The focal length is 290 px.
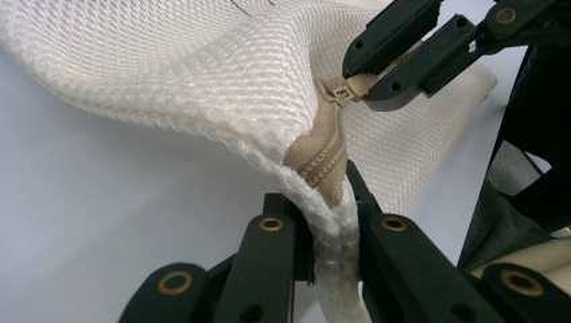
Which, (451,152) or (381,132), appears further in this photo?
(451,152)

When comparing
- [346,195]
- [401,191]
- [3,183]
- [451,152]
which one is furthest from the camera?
[451,152]

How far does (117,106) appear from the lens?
0.082 m

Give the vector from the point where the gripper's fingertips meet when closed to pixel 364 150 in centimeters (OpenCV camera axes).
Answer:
(3.4, -1.4, 4.8)

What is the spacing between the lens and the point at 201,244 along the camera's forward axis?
11.2 cm

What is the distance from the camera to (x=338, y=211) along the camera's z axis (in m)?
0.072

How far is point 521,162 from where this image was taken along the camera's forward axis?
1217 millimetres

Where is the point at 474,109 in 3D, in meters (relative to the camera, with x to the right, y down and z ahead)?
(0.152, -0.042, 0.234)

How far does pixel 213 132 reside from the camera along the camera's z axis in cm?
7.4

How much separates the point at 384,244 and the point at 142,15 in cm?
15.9

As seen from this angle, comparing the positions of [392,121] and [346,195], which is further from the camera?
[392,121]

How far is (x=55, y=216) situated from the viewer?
99mm

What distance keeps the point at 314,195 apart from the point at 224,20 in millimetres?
154

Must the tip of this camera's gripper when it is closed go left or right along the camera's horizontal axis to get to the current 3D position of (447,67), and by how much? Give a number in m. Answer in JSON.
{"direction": "right", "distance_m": 0.045}

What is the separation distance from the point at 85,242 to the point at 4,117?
59 millimetres

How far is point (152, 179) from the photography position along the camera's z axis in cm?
11.8

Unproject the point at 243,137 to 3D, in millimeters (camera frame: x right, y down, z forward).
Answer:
(-10, -6, 72)

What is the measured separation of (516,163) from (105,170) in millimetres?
1493

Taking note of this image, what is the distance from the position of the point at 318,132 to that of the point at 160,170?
7.6cm

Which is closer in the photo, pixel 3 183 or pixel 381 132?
pixel 3 183

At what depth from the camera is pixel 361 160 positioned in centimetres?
15.6

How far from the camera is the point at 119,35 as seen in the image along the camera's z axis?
0.435ft

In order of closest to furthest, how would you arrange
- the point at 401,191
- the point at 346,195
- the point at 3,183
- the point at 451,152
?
the point at 346,195, the point at 3,183, the point at 401,191, the point at 451,152

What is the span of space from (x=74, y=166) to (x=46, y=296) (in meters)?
0.045

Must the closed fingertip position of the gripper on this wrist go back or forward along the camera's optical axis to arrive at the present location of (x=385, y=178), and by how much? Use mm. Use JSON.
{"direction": "forward", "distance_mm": 41}

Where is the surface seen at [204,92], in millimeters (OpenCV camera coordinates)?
(-21, -18, 76)

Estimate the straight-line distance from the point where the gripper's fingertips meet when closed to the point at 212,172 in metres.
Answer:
0.045
